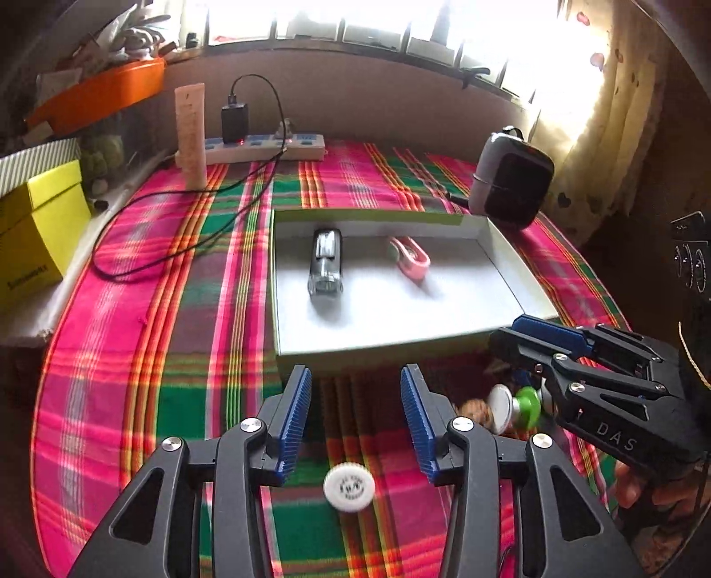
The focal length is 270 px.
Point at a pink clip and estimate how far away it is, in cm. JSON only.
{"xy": [411, 260], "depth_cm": 23.4}
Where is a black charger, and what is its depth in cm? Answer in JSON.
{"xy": [234, 120], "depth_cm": 33.2}
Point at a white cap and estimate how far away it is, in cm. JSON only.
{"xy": [349, 487], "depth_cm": 11.7}
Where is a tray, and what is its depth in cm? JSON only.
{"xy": [378, 345], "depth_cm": 15.3}
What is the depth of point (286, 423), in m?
0.08
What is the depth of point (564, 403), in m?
0.08
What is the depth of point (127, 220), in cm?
24.3
